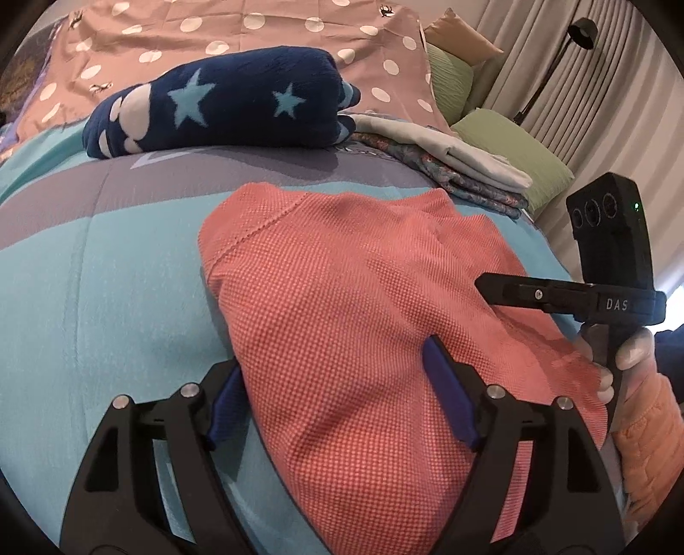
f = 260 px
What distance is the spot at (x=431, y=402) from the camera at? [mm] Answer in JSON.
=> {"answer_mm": 90}
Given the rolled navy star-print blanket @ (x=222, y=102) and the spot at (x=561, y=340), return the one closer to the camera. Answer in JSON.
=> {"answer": "spot at (x=561, y=340)"}
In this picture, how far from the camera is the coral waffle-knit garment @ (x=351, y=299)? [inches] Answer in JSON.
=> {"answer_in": 4}
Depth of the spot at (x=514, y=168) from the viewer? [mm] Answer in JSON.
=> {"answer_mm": 325}
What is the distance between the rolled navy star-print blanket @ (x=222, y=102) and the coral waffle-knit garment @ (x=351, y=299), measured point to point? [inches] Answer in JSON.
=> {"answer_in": 8}
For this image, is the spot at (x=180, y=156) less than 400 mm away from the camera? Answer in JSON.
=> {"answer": true}
